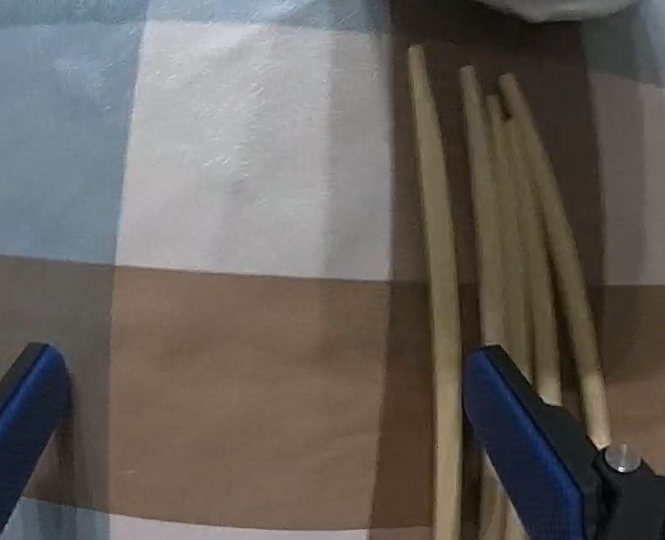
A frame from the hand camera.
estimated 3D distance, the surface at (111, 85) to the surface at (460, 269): 9.9 centimetres
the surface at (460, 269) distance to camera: 12.7 centimetres
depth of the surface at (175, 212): 11.7 centimetres
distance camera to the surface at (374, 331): 12.3 centimetres
